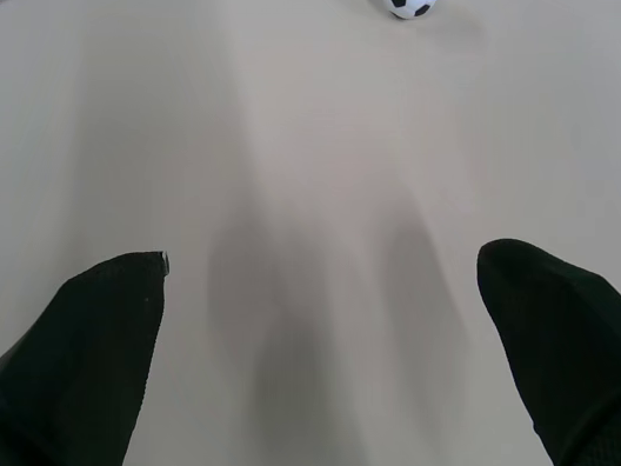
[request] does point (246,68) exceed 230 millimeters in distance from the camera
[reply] No.
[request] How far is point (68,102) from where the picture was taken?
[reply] 164 millimeters.
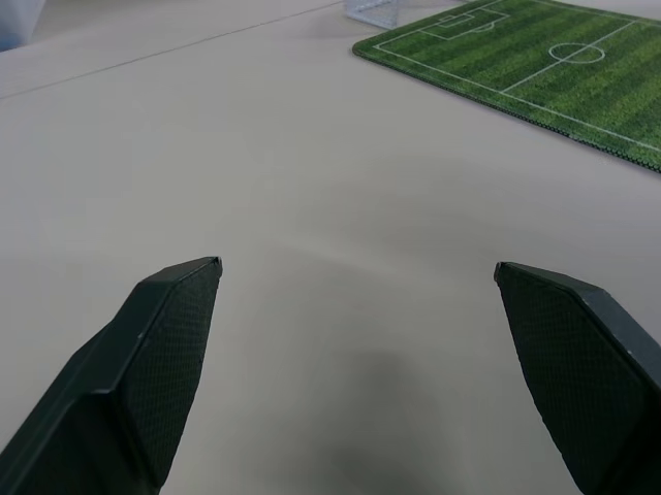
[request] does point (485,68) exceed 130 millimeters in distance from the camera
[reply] Yes.
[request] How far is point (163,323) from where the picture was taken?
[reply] 67 millimeters.
